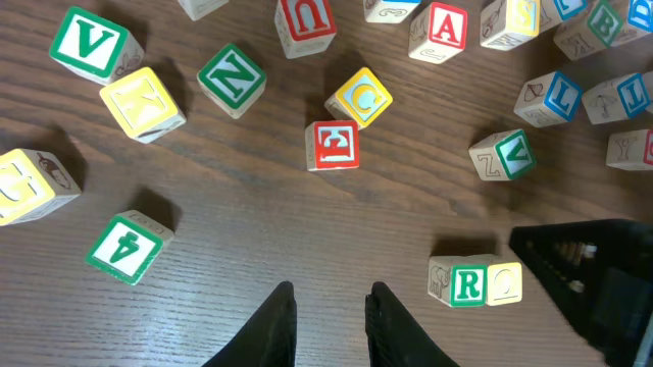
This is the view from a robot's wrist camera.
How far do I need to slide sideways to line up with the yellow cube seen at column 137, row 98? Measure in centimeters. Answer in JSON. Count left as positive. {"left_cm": 10}
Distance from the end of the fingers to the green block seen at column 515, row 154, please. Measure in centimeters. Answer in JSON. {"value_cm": 21}
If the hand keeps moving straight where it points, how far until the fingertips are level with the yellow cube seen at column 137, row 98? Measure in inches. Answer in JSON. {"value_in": 4}
